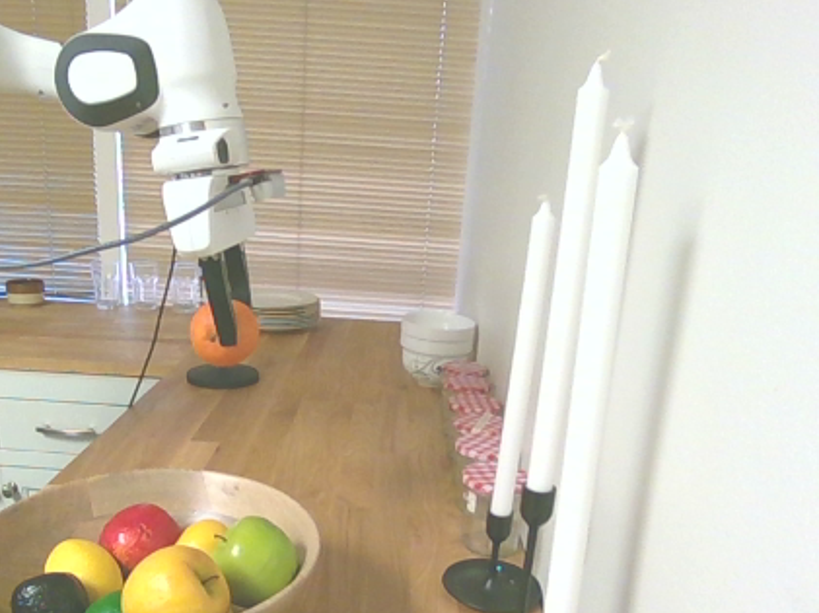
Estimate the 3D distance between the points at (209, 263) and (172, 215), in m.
0.07
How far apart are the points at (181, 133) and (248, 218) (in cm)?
14.1
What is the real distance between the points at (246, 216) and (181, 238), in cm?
15.5
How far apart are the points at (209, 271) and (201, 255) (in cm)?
1.8
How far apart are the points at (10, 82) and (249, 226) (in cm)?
30.9
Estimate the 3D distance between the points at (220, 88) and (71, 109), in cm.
15.1
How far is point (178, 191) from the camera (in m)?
0.72
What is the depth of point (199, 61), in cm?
73.5
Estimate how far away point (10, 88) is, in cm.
86.2
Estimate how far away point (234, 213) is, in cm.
81.8
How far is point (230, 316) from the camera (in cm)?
80.8
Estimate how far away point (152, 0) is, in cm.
72.5
